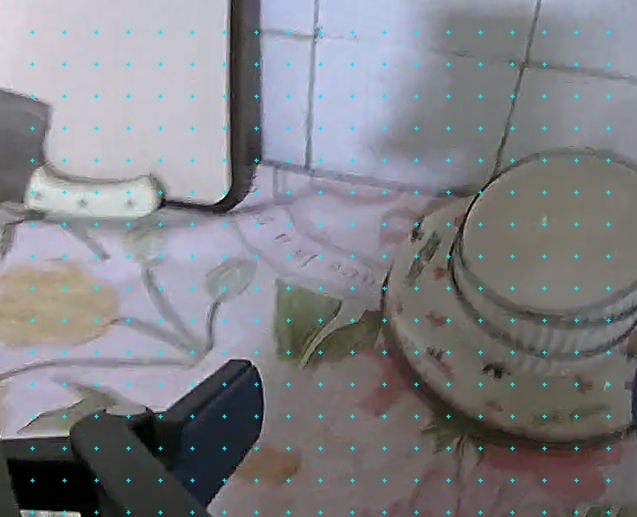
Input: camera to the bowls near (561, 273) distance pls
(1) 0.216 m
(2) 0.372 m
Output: (2)
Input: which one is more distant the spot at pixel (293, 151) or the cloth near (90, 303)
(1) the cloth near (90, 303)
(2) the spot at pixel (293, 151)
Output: (2)
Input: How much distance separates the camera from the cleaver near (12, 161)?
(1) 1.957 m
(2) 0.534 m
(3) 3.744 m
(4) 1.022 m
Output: (2)
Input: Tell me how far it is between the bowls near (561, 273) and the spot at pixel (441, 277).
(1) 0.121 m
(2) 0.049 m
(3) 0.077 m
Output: (1)
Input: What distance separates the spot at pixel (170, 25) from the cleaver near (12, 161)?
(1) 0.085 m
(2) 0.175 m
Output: (2)
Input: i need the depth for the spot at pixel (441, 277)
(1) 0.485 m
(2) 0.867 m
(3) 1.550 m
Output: (1)
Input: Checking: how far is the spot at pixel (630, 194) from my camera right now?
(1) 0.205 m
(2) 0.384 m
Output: (2)
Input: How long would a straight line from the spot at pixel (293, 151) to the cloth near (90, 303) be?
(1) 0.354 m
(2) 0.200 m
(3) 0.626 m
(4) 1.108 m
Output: (2)
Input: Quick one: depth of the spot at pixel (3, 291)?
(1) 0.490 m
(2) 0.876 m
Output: (1)
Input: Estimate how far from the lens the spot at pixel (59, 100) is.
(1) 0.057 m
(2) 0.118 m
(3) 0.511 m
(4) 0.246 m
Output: (3)
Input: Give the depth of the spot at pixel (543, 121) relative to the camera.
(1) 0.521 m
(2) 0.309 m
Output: (1)
